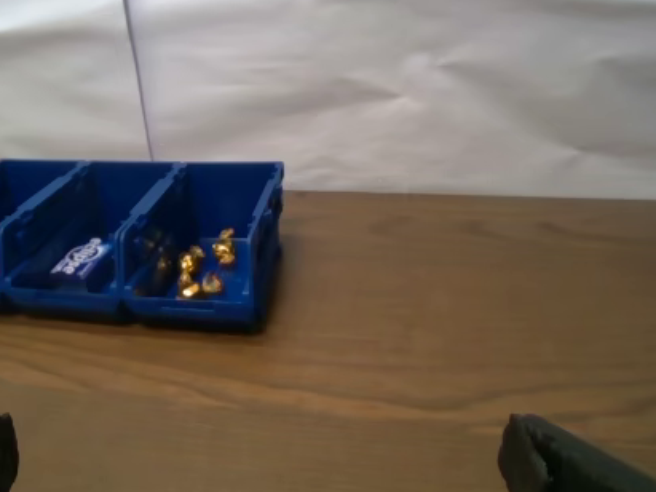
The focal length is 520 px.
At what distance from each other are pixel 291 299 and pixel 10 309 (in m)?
0.228

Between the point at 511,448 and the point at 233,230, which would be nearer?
the point at 511,448

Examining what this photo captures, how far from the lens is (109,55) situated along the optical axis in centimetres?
54.8

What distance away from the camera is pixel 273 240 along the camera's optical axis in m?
0.428

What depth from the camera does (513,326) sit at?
39.8 cm

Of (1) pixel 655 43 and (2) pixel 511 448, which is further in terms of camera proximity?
(1) pixel 655 43

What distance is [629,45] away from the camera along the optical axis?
514mm

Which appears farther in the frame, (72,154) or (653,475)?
(72,154)

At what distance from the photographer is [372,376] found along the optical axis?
0.348 meters

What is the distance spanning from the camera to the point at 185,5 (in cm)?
52.3

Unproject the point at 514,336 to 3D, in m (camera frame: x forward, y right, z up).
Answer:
(0.388, 0.131, -0.064)

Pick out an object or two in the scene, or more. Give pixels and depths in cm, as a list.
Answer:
- white backdrop (396, 74): 54.0 cm
- tray (83, 187): 46.4 cm

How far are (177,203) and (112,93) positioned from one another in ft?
0.706

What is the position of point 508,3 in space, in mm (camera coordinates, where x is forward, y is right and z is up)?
(504, 163, 221)

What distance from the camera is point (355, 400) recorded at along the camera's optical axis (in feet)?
1.079

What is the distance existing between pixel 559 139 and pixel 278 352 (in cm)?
37.6

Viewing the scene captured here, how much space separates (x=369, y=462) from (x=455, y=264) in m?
0.229

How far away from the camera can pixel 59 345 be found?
1.208ft
